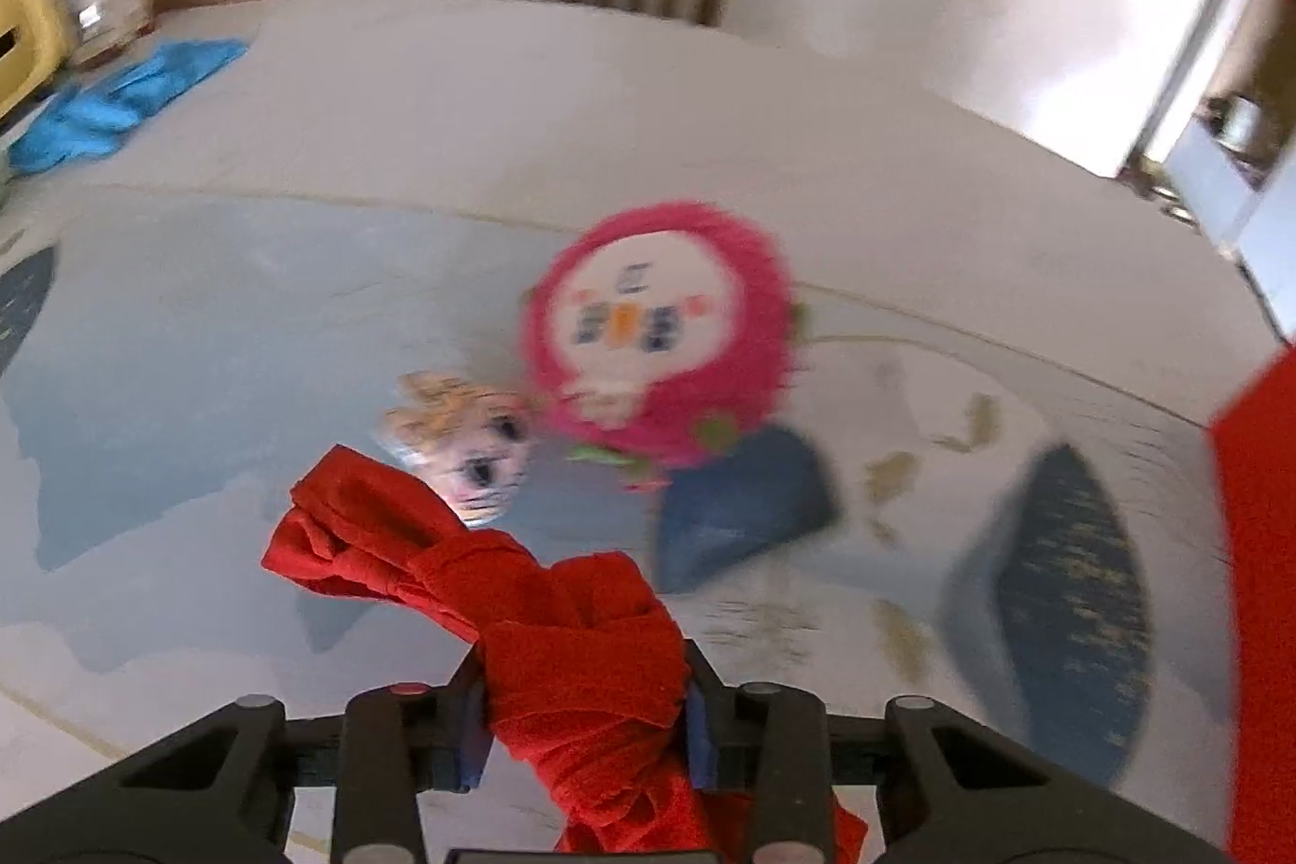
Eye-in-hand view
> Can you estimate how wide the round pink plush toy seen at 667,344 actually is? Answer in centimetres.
I'd put it at 9.6 centimetres.
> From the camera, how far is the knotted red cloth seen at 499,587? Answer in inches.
Close to 5.4 inches.
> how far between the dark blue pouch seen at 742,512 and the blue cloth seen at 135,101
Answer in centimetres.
Best guess: 51.1 centimetres.
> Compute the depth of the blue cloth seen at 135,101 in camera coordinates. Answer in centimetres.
38.3 centimetres, roughly.
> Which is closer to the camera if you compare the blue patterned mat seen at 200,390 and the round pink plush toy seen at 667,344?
The round pink plush toy.
